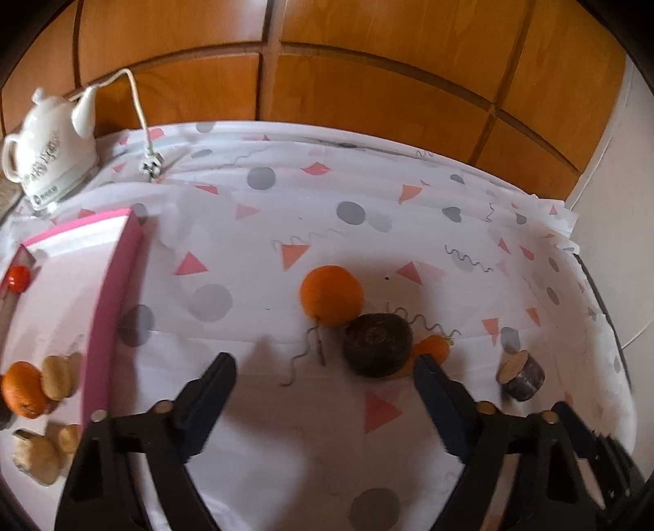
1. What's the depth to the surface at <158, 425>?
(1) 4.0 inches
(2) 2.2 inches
2
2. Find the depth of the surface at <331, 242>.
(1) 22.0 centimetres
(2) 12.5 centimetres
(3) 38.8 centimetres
1
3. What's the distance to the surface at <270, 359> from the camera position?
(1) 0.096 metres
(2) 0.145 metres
2
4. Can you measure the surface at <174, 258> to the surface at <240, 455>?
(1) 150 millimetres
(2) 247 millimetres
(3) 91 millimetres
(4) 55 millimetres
1
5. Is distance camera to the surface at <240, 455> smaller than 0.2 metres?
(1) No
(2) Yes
2
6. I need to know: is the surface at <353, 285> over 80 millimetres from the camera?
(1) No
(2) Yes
2
